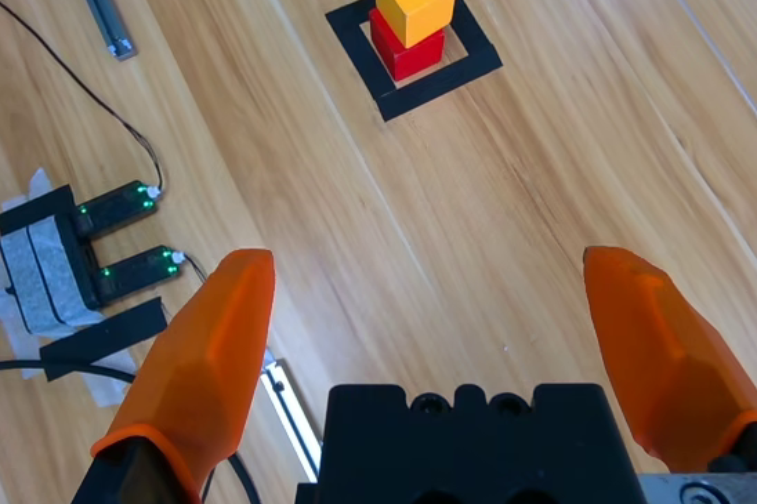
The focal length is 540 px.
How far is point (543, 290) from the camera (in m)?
0.385
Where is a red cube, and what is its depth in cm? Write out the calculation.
Location: (404, 62)
Opposite edges: (372, 40), (438, 61)
Apparent size = sqrt((438 - 372)^2 + (61 - 40)^2) = 69 px
Actual size: about 5.2 cm
Distance from the camera = focal length * actual size / apparent size = 540 * 5.2 / 69 = 40.7 cm
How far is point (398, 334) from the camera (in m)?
0.378
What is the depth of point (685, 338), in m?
0.103
